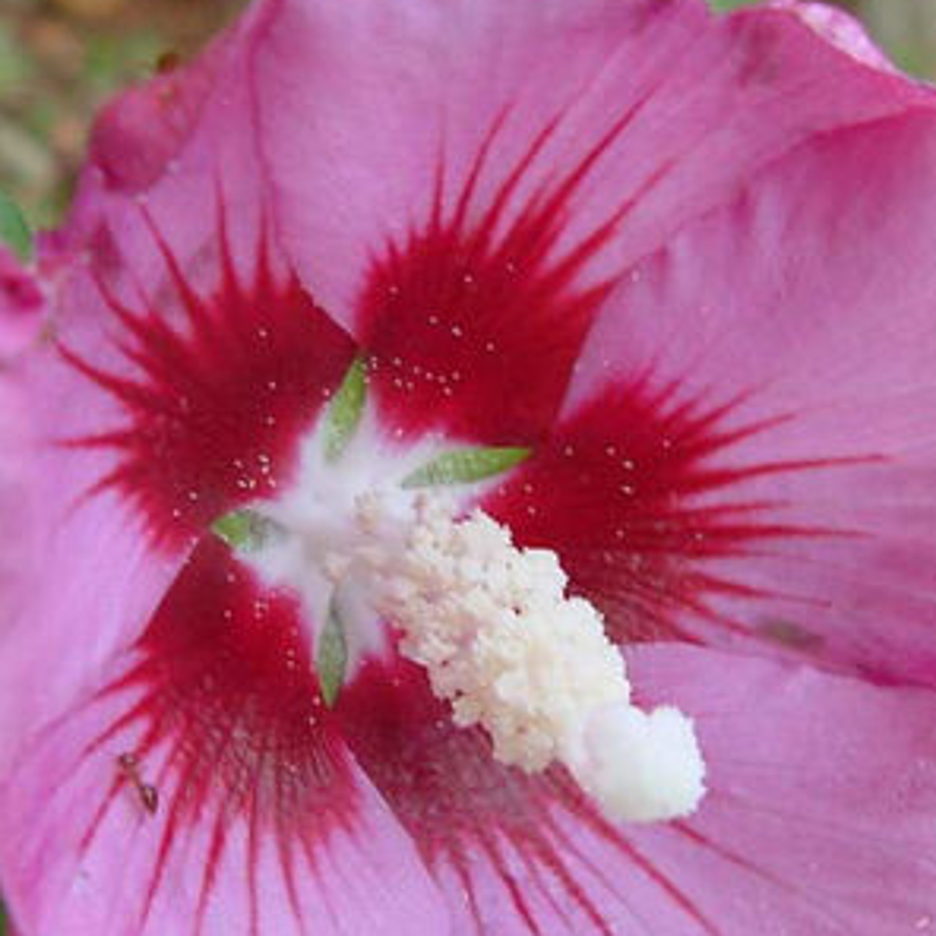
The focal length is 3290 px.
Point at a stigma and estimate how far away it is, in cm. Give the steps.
Location: (517, 652)
Edges: (355, 504), (690, 811)
Size in pixels = sqrt((690 - 355)^2 + (811 - 504)^2) = 454 px
True size ≈ 2.7 cm
Distance = focal length * true size / size in pixels = 3290 * 2.7 / 454 = 19.6 cm
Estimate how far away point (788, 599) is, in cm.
20.5
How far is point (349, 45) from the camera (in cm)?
17.8
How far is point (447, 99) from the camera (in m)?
0.18
